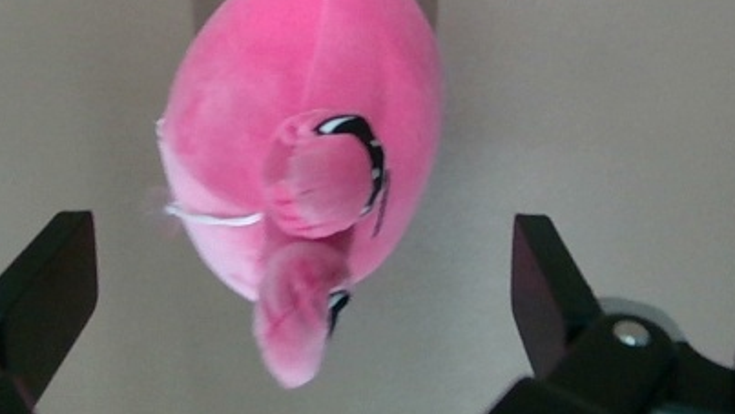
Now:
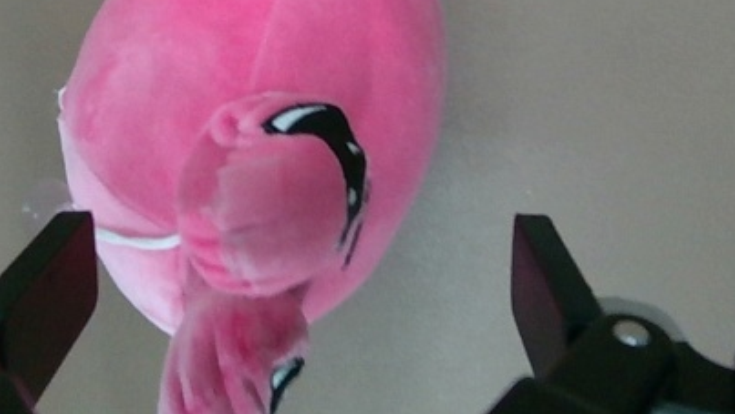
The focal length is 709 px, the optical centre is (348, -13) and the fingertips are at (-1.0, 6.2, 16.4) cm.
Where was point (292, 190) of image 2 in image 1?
[336, 167]
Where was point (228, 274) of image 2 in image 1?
[300, 221]
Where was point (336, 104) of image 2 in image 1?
[362, 115]
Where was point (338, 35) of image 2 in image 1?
[361, 68]
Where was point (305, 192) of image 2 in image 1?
[345, 168]
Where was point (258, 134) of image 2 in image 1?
[311, 135]
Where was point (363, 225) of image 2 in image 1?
[387, 201]
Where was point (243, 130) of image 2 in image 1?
[301, 134]
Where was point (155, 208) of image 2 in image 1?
[241, 196]
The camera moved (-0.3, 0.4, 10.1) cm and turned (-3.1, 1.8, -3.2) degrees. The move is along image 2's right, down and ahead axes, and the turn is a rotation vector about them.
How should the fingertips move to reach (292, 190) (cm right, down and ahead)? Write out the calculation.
In image 1: (336, 167)
Lens distortion: small
With the camera's turn undone = (336, 167) rotated by (3.1, -1.8, 3.2) degrees = (305, 125)
Shift in y = 125 - 190 = -65 px
Pixels from centre = 125 - (-13) = 138 px
Depth = (focal length * move down - pixels from centre * move ahead) / shift = (709 * 0.4 - 138 * 10.1) / (-65) = (283.6 - 1393.8) / (-65) = -1110.2 / (-65) = 17.1 cm
Right of the camera = (x - centre x) * depth / focal length = (292 - 348) * 17.1 / 709 = -1.4 cm
Down from the camera = (y - centre y) * depth / focal length = (190 - (-13)) * 17.1 / 709 = 4.9 cm
From the fingertips = (right, down, depth) - fingertips = (-1.4, 4.9, 17.1) - (-1.0, 6.2, 16.4) = (-0.4, -1.3, 0.7) cm
If I closed now, would that point be between the fingertips? maybe
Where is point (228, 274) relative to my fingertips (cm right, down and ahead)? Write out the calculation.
In image 1: (300, 221)
Lens distortion: small
With the camera's turn undone = (300, 221) rotated by (3.1, -1.8, 3.2) degrees = (267, 176)
Shift in y = 176 - 274 = -98 px
Pixels from centre = 176 - (-13) = 189 px
Depth = (focal length * move down - pixels from centre * move ahead) / shift = (709 * 0.4 - 189 * 10.1) / (-98) = (283.6 - 1908.9) / (-98) = -1625.3 / (-98) = 16.6 cm
Right of the camera = (x - centre x) * depth / focal length = (228 - 348) * 16.6 / 709 = -2.8 cm
Down from the camera = (y - centre y) * depth / focal length = (274 - (-13)) * 16.6 / 709 = 6.7 cm
From the fingertips = (right, down, depth) - fingertips = (-2.8, 6.7, 16.6) - (-1.0, 6.2, 16.4) = (-1.8, 0.5, 0.2) cm
If I closed now, would that point be between the fingertips? yes
